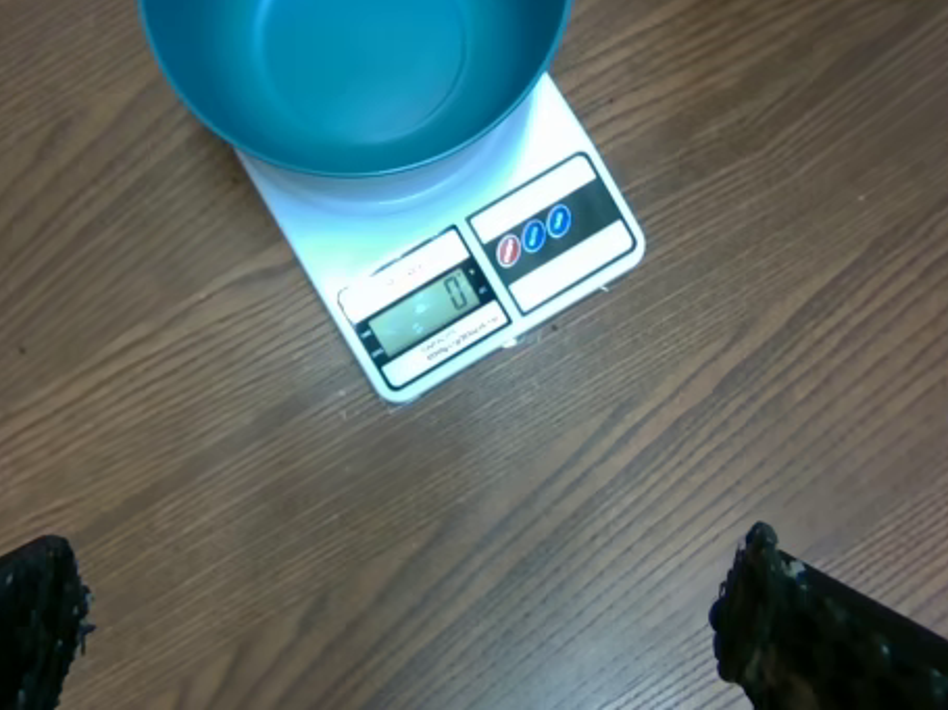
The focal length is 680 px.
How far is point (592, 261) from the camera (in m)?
0.333
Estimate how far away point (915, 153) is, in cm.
35.1
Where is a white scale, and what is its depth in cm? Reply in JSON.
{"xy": [457, 248], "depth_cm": 32.9}
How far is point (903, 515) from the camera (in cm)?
33.8
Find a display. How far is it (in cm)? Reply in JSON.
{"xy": [446, 300], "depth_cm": 33.0}
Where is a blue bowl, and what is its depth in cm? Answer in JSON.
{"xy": [351, 63], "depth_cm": 32.1}
